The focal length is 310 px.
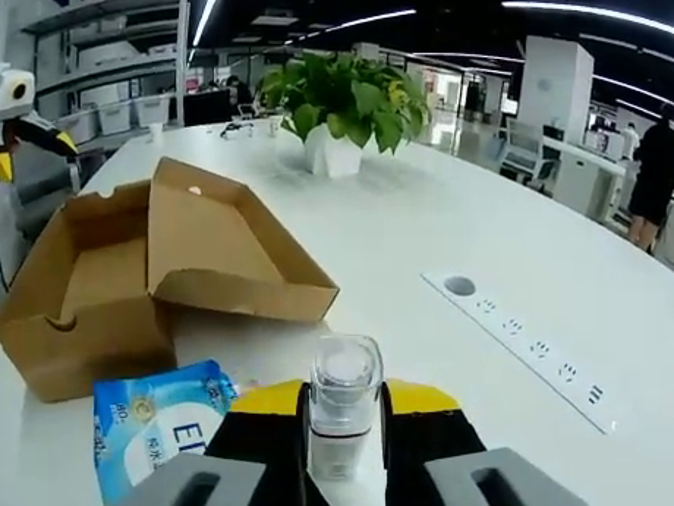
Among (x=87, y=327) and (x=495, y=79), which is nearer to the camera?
(x=87, y=327)

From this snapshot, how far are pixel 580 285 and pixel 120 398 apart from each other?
55.6cm

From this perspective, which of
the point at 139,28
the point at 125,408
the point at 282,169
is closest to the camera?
the point at 125,408

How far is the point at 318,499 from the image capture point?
0.485 ft

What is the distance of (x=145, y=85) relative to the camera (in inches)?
171.42

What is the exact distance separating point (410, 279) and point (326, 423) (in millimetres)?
274

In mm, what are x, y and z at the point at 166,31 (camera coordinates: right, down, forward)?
(-1969, -2499, 2435)

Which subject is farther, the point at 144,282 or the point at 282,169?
the point at 282,169

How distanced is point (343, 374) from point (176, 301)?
0.14 metres

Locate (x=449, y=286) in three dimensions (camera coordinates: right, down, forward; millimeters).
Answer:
(135, 41, 356)

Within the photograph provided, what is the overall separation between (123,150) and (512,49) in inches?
239.26

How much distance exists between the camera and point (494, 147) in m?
3.99

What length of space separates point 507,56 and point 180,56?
17.838ft

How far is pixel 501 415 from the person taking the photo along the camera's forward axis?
20.1 cm

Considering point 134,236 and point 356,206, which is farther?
point 356,206

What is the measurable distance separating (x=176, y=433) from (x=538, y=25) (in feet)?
18.74

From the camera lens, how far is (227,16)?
173.81 inches

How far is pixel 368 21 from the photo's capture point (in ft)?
15.50

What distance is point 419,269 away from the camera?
15.20 inches

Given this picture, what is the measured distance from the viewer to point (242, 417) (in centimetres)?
7.9

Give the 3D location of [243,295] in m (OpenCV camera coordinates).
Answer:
(-0.068, 0.031, 0.217)

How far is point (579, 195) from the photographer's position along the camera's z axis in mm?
2111

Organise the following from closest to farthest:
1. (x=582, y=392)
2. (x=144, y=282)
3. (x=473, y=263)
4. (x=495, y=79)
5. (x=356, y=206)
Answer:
(x=582, y=392) < (x=144, y=282) < (x=473, y=263) < (x=356, y=206) < (x=495, y=79)
